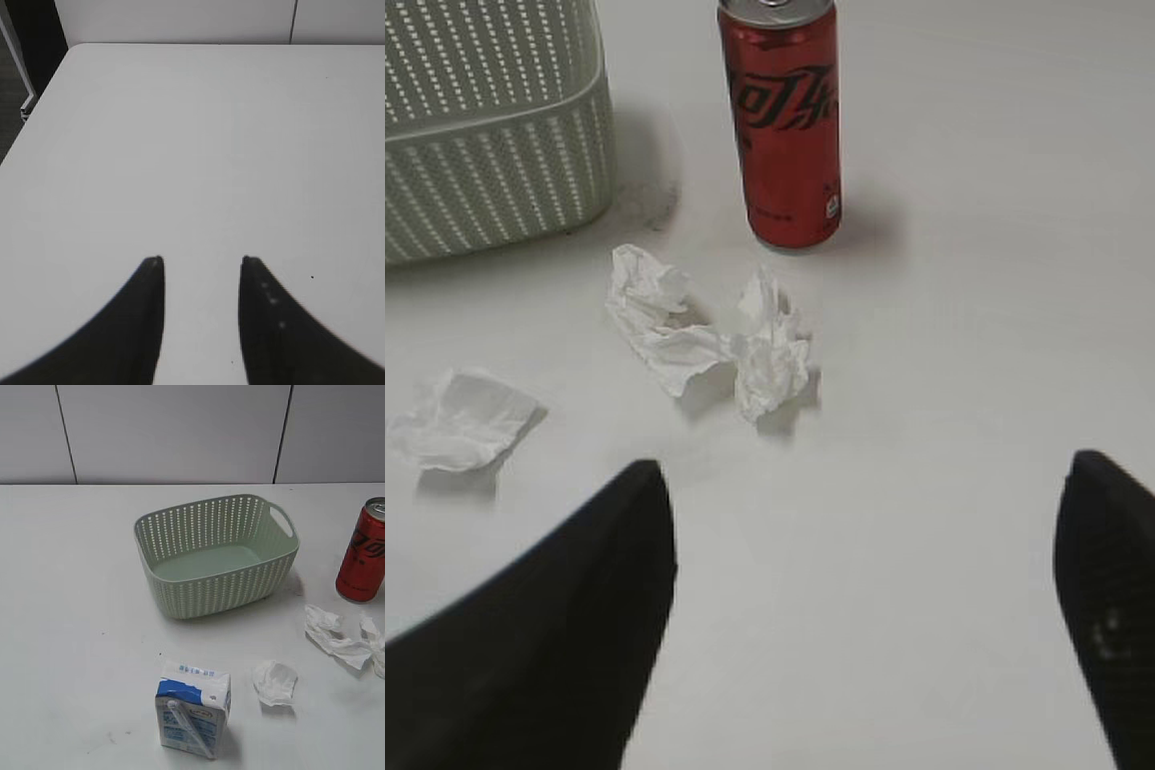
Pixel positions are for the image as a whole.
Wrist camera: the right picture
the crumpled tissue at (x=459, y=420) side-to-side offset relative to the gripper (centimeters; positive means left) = 20
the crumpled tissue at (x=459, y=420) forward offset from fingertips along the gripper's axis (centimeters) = 24
